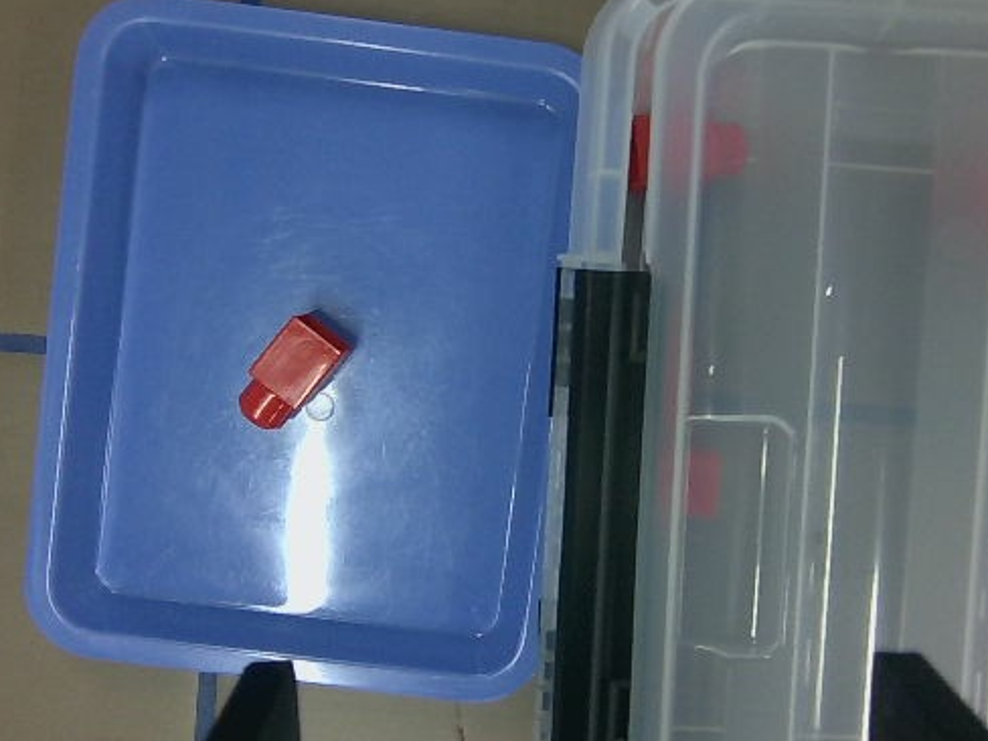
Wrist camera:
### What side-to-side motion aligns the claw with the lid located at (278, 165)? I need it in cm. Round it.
13 cm left

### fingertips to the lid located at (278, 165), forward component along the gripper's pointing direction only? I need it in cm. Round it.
~33 cm

